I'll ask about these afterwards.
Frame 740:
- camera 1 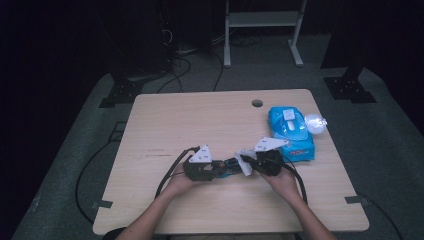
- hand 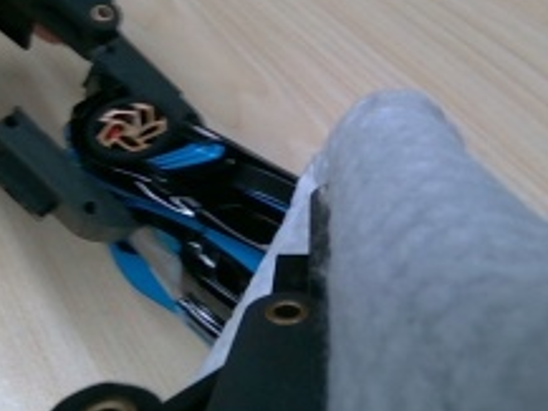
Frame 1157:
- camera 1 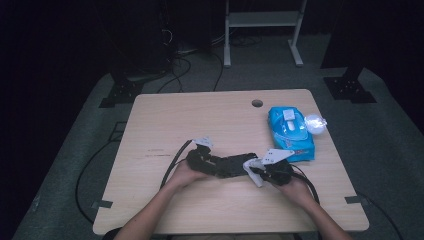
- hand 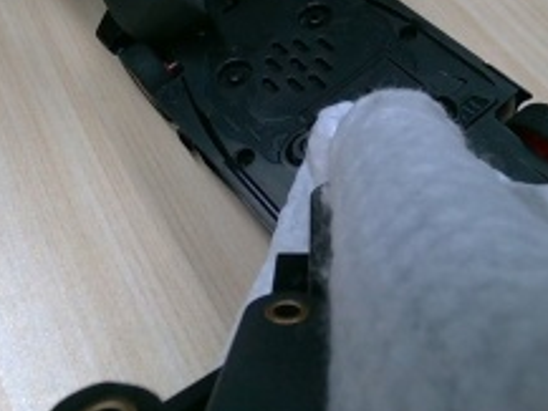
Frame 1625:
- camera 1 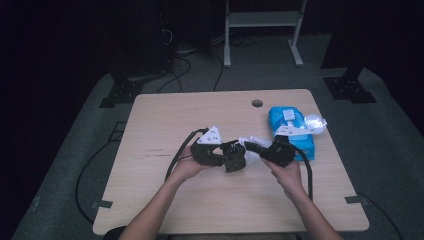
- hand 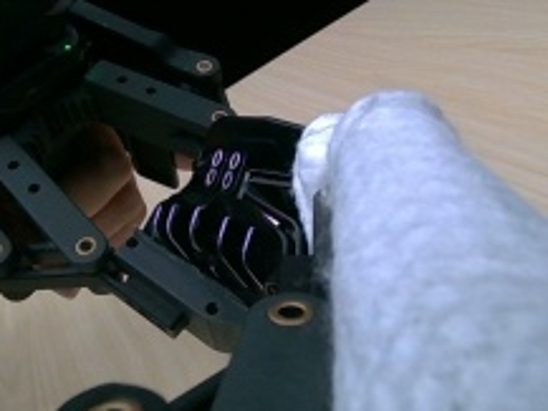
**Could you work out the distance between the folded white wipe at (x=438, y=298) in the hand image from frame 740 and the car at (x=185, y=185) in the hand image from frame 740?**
8.6 cm

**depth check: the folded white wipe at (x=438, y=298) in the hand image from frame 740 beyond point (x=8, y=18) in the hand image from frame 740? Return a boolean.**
false

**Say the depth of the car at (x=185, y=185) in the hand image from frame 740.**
13.8 cm

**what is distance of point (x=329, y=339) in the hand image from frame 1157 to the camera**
6.8 cm

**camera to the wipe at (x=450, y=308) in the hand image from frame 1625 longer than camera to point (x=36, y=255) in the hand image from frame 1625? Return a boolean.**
false

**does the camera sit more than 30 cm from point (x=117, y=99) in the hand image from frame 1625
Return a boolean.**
false

